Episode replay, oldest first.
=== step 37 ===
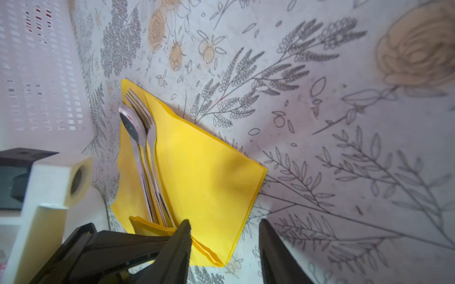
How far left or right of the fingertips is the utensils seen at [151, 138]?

Probably 7.6 centimetres to the left.

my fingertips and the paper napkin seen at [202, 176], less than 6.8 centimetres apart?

Yep.

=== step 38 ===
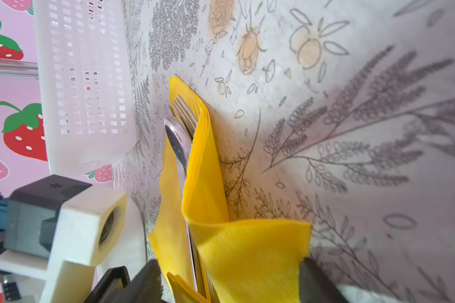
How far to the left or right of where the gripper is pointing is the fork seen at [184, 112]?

Best guess: 3.3 centimetres to the left.

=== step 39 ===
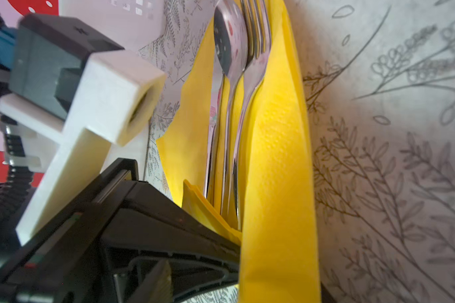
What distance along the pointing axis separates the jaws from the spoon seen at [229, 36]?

The spoon seen at [229, 36]: 8.9 centimetres.

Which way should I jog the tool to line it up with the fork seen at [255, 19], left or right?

From what I can see, right.

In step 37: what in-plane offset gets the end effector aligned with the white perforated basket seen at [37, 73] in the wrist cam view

Shift 28.3 centimetres to the left and 6.0 centimetres up.

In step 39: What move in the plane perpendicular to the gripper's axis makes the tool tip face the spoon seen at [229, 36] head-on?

Slide 0.1 centimetres to the right and 8.1 centimetres up.

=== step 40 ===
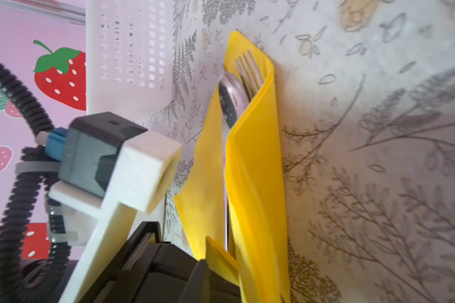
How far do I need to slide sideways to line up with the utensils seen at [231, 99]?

0.3 centimetres to the right or so.

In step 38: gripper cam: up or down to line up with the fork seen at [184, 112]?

Up, in its own frame.

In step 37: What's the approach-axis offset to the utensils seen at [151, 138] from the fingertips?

9.2 centimetres more.

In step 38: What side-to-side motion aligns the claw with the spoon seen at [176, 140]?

Something like 4.0 centimetres to the left.

